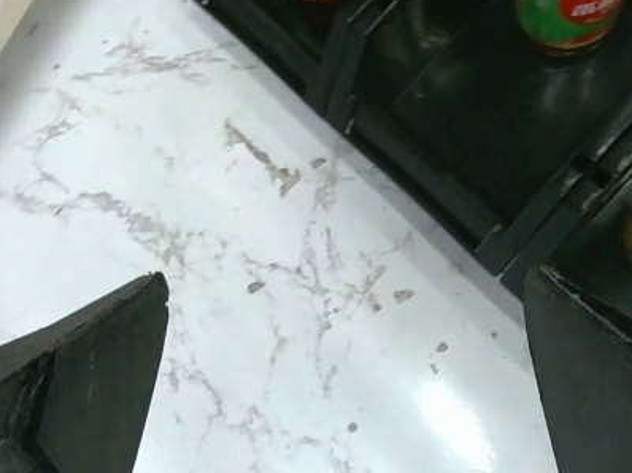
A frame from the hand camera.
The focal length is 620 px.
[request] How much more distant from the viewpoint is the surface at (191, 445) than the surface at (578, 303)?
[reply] 246 mm
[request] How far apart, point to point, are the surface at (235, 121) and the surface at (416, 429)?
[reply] 204 mm
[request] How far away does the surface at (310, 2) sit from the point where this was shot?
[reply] 325 mm
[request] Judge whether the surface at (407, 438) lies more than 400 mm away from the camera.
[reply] No
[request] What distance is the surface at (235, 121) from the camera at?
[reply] 378 mm
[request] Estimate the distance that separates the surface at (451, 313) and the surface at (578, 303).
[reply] 213 mm
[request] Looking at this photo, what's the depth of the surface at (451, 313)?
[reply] 324 mm
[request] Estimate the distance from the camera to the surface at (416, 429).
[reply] 323 mm
